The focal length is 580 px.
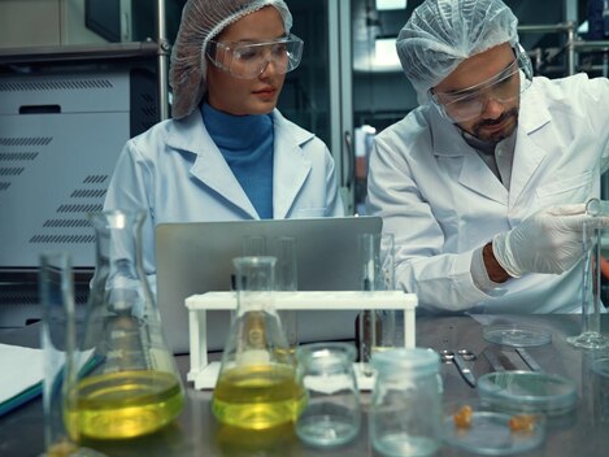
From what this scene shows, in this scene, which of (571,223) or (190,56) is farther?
(190,56)

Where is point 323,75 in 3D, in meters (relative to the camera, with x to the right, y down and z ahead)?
(0.11, -0.84, 3.17)

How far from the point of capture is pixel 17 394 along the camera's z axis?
0.73 metres

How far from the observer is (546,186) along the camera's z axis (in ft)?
4.77

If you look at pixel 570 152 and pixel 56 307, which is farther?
pixel 570 152

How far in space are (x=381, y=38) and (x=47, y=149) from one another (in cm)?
235

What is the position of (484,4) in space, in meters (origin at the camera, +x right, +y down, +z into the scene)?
(0.42, -0.52, 1.33)

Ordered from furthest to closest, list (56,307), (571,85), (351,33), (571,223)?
(351,33) > (571,85) > (571,223) > (56,307)

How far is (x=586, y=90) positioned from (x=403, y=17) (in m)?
2.29

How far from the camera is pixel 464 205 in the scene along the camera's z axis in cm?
145

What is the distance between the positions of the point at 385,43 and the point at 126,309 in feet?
10.6

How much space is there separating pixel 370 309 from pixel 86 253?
4.17 feet

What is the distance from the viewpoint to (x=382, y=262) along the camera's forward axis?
81 cm

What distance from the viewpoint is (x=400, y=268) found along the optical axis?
139 centimetres

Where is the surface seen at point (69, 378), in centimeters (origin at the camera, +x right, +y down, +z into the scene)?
(-22, 14, 55)

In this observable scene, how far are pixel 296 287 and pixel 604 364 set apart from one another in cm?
46

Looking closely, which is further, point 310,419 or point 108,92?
point 108,92

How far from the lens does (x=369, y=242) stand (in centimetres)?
76

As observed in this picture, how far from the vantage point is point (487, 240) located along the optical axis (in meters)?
1.46

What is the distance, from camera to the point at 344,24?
123 inches

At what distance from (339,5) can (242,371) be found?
9.27ft

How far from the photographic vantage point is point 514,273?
122 cm

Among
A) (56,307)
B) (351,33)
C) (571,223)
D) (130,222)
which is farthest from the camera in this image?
(351,33)
